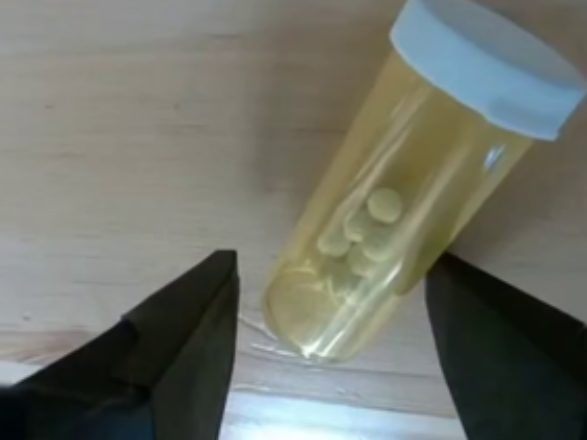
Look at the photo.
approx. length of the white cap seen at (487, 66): 1 inch
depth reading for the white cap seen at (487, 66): 3 inches
